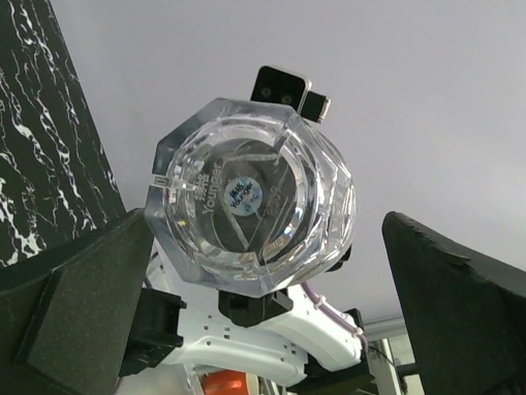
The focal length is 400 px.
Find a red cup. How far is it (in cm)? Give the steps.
Position in the image: (226, 388)
Endpoints: (204, 389), (258, 389)
Apparent size = 258 - 204 = 54 px
Real size: about 11.3 cm
Distance from the camera = focal length * real size / apparent size = 400 * 11.3 / 54 = 83.7 cm
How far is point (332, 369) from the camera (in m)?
0.514
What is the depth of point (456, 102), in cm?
69.5
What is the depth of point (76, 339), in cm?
9.2
